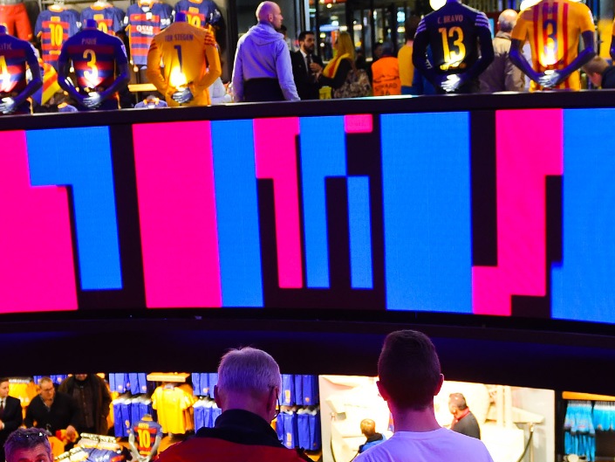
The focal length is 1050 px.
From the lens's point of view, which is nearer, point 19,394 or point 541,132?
point 541,132

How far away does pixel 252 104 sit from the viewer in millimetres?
5305

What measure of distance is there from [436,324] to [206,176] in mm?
1389

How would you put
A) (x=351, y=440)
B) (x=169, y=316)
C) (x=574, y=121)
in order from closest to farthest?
(x=574, y=121) → (x=169, y=316) → (x=351, y=440)

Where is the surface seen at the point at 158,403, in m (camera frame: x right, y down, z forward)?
(-1.45, 1.68, 10.12)

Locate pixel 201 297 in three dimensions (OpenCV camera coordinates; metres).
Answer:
(-0.57, 0.35, 5.60)

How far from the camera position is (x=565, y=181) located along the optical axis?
15.9 ft

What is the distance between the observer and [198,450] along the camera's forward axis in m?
2.79

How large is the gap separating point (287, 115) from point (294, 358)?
1234mm

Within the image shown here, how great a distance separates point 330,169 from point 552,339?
52.4 inches

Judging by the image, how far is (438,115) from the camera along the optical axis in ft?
16.4

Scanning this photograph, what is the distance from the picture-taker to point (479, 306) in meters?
5.14

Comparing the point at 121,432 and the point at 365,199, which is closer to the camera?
the point at 365,199

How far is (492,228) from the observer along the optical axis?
5032 millimetres

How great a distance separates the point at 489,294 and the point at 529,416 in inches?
197

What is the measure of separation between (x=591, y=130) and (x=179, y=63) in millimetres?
2284

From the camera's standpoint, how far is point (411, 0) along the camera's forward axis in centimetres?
1478

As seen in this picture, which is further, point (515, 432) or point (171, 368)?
point (515, 432)

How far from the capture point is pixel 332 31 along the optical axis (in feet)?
49.9

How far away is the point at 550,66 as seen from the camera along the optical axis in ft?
16.6

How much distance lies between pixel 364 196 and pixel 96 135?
1.46 meters

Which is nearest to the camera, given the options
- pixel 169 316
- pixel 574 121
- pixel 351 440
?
pixel 574 121

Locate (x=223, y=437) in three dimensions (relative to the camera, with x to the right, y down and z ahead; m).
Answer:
(-0.23, 0.56, 2.81)
